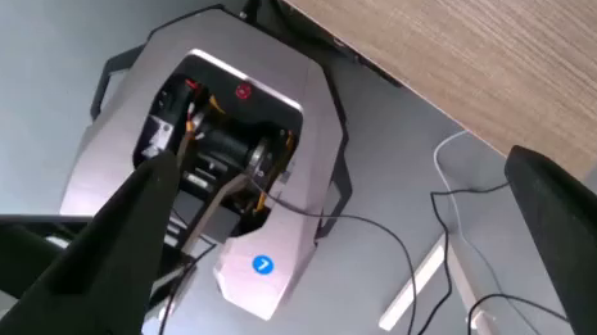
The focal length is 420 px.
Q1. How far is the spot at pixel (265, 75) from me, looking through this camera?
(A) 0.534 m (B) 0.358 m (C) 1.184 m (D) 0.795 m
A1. (D) 0.795 m

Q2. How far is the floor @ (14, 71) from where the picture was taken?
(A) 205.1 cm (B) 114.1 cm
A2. (B) 114.1 cm

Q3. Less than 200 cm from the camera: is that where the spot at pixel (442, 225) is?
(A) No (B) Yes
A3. (B) Yes

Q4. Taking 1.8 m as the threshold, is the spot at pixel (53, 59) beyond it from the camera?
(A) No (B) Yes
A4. (A) No

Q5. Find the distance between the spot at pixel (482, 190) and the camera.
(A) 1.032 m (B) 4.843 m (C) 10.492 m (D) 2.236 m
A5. (A) 1.032 m

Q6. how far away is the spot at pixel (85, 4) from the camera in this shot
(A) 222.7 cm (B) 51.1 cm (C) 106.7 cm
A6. (C) 106.7 cm

